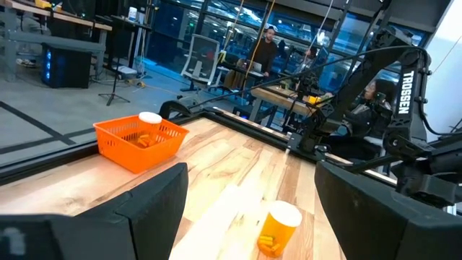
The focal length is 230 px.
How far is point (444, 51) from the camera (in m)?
2.98
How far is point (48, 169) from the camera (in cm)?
34.0
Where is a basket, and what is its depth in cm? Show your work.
Position in the image: (156, 152)
Edge pixels: (98, 151), (186, 133)
Apparent size = √((186 - 98)² + (151 - 133)²) = 90 px
Real size ≈ 15.7 cm
Depth = focal length · real size / apparent size = 230 · 15.7 / 90 = 40.1 cm
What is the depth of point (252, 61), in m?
3.30
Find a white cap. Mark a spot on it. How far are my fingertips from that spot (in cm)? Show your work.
Where the fingertips would meet: at (254, 173), depth ≈ 11.0 cm
White cap: at (149, 118), depth ≈ 47.3 cm
Forward = object depth - fingertip depth = 47.3 - 11.0 = 36.3 cm
Right of the fingertips ≈ -17.8 cm
Down from the fingertips ≈ -4.8 cm
Distance = √(forward² + right² + down²) = √(36.3² + (-17.8)² + (-4.8)²) = 40.7 cm
